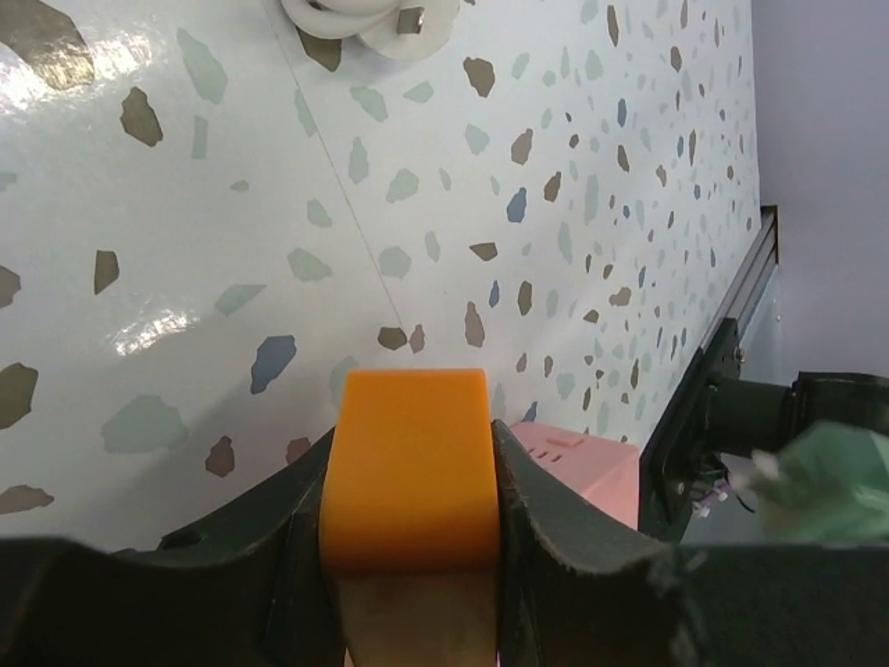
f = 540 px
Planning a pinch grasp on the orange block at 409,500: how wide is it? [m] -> Something like 0.030m.
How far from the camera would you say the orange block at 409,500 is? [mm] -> The orange block at 409,500 sits about 92mm away.
